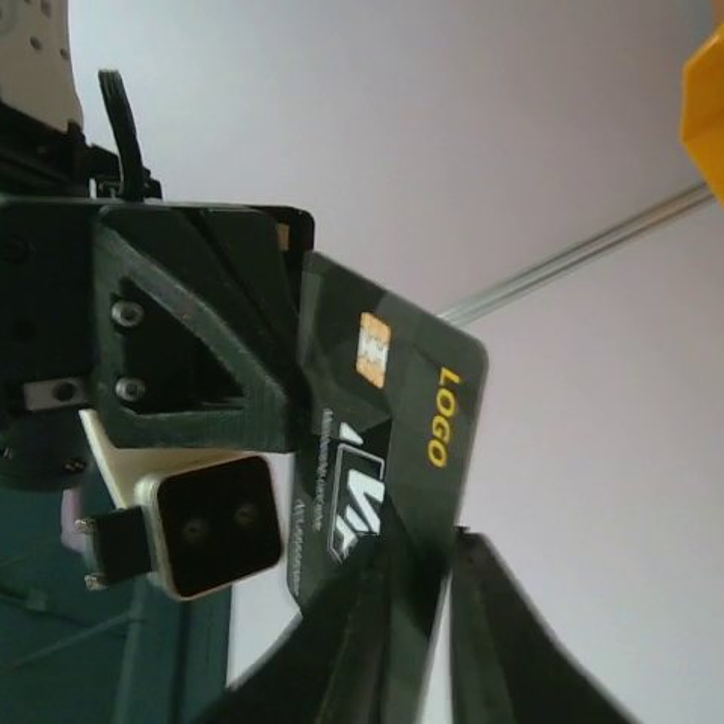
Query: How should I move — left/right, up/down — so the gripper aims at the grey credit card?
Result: 0.4 cm to the left and 2.8 cm up
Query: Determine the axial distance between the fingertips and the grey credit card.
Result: Approximately 1.1 cm
